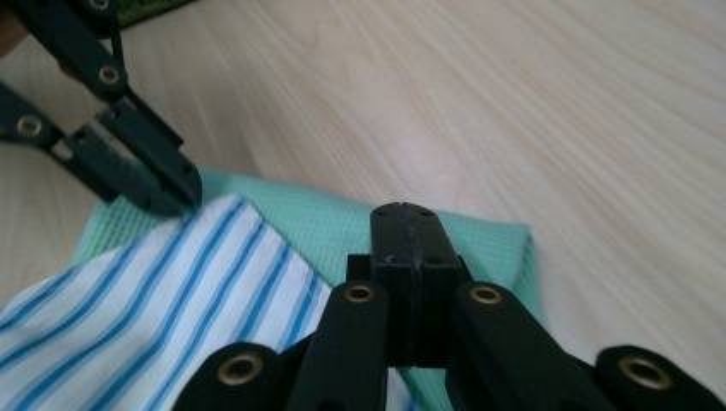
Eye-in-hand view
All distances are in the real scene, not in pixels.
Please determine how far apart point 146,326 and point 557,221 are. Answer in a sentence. A straight line from point 146,326 to point 557,221 would be 168 millimetres long.
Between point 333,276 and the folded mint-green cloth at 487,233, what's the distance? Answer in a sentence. As the crow flies, point 333,276 to the folded mint-green cloth at 487,233 is 62 millimetres.
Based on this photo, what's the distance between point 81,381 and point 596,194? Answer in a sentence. The vector from point 81,381 to point 596,194 has a length of 211 millimetres.
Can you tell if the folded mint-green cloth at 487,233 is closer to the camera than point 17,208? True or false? True.
